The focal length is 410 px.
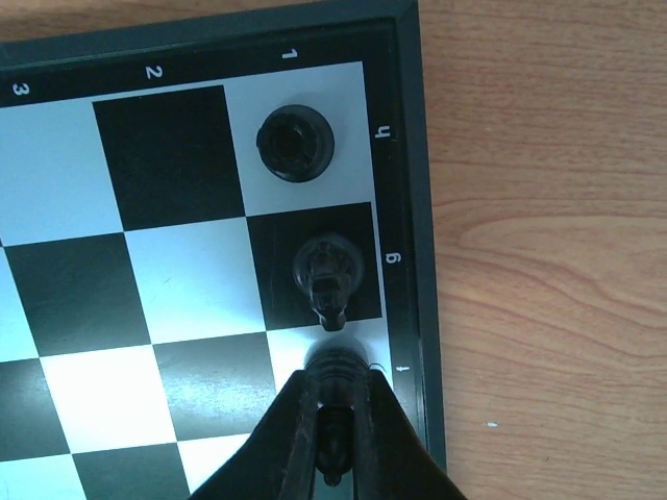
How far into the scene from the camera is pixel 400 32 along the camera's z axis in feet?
0.305

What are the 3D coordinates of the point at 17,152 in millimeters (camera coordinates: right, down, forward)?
(-77, -23, 98)

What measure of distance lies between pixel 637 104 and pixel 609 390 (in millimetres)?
92

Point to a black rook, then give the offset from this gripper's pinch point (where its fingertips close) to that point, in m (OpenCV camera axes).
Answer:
(297, 143), offset (-0.009, -0.058, -0.004)

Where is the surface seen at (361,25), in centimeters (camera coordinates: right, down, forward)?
(0.6, -5.1, 9.2)

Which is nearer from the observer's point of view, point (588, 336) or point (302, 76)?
point (302, 76)

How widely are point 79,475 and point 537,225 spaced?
15.6 centimetres

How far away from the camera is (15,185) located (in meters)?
0.100

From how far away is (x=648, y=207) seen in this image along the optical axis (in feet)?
0.398

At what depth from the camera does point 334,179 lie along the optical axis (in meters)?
0.101

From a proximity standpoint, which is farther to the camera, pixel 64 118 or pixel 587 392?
pixel 587 392

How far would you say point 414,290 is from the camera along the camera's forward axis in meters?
0.109

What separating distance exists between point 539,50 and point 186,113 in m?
0.094

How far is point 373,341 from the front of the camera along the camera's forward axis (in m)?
0.112

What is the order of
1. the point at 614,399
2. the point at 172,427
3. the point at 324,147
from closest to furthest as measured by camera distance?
1. the point at 324,147
2. the point at 172,427
3. the point at 614,399

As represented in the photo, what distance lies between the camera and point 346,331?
0.111 metres

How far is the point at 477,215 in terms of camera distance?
12.1 cm

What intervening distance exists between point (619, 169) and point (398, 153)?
70 millimetres

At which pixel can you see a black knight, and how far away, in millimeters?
[328, 273], 83 millimeters
